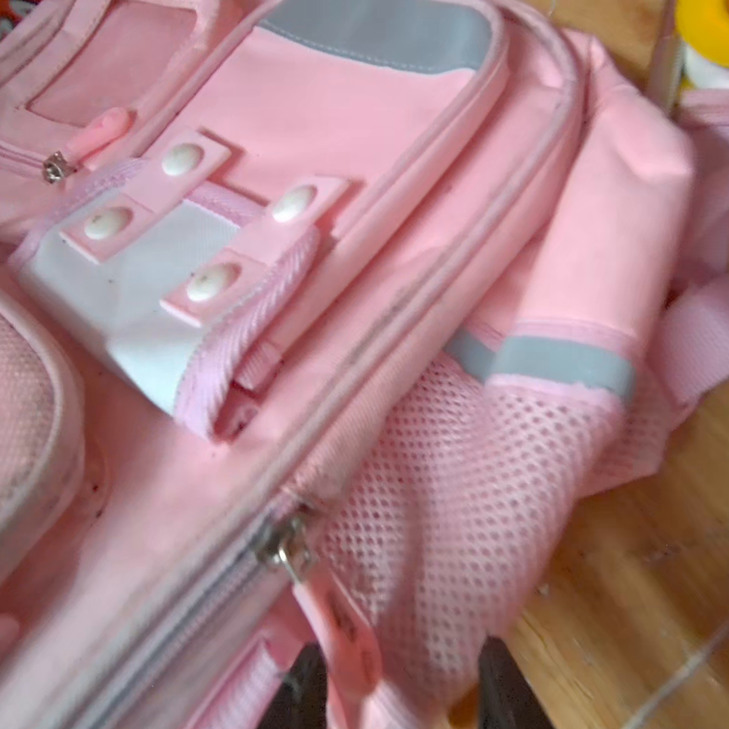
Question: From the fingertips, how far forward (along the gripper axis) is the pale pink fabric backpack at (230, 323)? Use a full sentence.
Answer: The approach-axis offset between the TCP and the pale pink fabric backpack at (230, 323) is 5.2 cm.

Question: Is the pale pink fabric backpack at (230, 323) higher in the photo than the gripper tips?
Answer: Yes.

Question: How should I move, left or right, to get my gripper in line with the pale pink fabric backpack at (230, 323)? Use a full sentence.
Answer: Relative to my fingers, the pale pink fabric backpack at (230, 323) is on my left.

